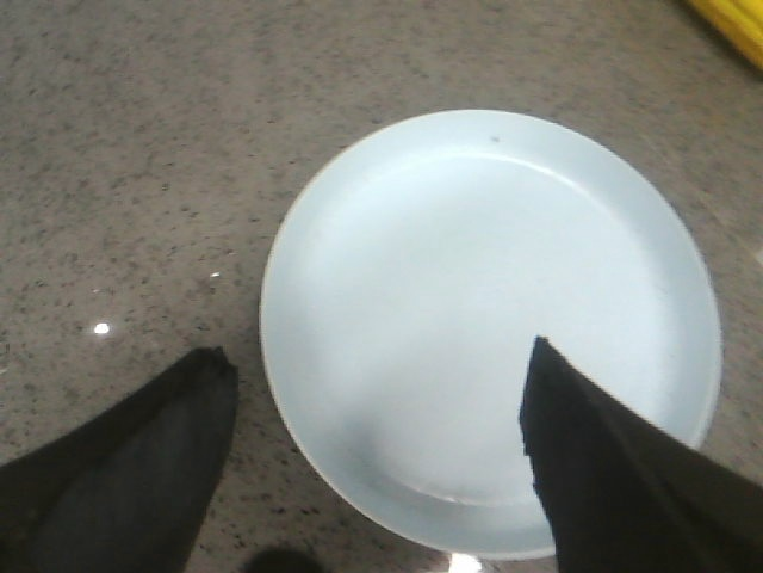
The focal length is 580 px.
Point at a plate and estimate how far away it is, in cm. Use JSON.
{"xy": [465, 233], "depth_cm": 26.0}
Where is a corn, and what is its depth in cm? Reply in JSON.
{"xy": [732, 24], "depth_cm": 30.2}
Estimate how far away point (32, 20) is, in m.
0.28
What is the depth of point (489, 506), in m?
0.22
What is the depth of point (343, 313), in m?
0.24
